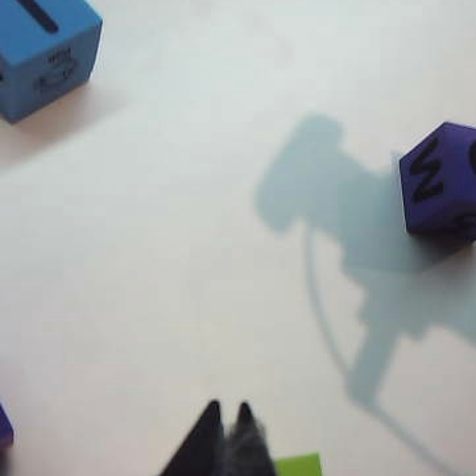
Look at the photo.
Prompt: Determine whether the blue block at 20,32 is positioned to the right of the gripper in the frame. Yes or no?
Response: no

Prompt: Where does the blue block at 20,32 lie vertically with respect to the gripper's line of approach, according to the wrist camera?
Response: up by 0.9 cm

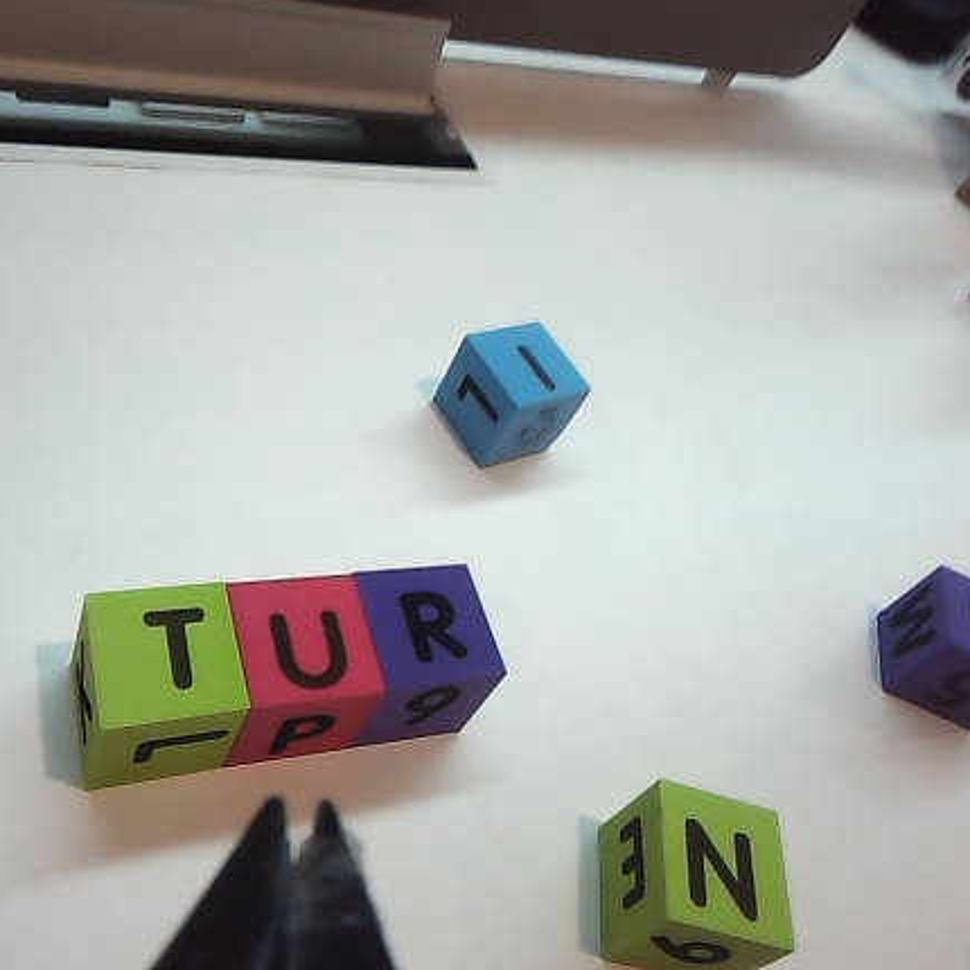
Prompt: Determine whether the blue block at 508,395 is positioned to the right of the gripper in the frame. Yes or no?
Response: yes

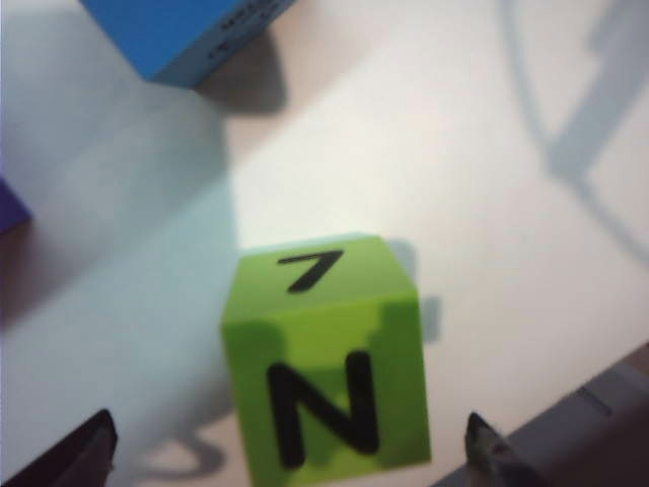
Prompt: Determine whether the blue block at 174,41 is positioned to the right of the gripper in the frame. Yes or no?
Response: no

